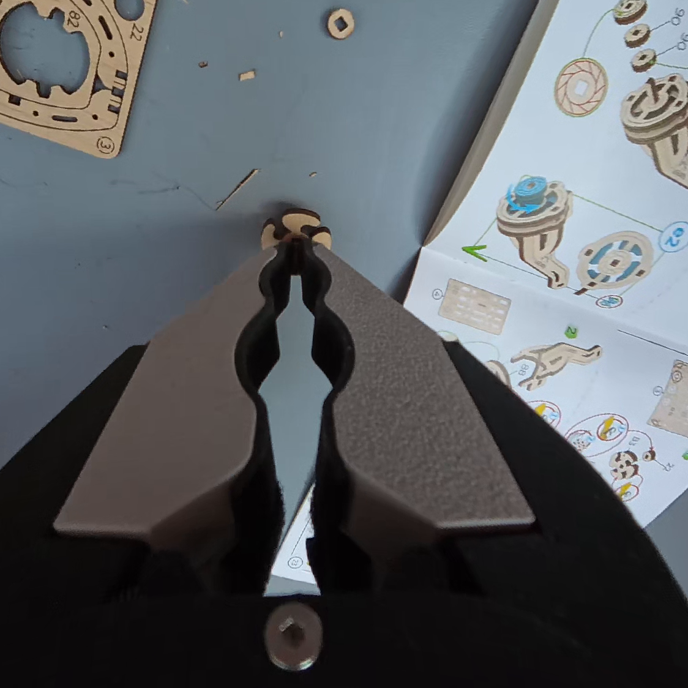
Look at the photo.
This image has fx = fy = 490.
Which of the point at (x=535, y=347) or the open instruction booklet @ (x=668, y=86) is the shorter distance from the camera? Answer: open instruction booklet @ (x=668, y=86)
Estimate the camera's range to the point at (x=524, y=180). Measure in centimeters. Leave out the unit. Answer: 14.2
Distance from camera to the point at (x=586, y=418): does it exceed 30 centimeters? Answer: no
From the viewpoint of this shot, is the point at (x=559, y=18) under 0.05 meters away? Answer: no
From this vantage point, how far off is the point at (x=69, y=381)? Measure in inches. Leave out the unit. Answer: 6.6
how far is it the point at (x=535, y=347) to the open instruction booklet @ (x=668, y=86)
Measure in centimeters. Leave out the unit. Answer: 8.7
